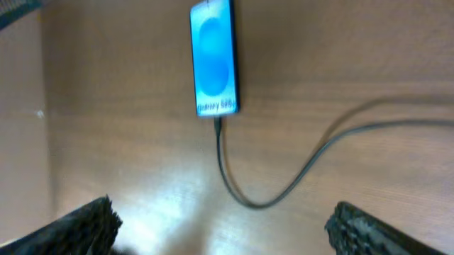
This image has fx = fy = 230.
fingertip advance needed to reach the phone: 26 cm
planar fingertip move to the phone: left by 2 cm, up by 5 cm
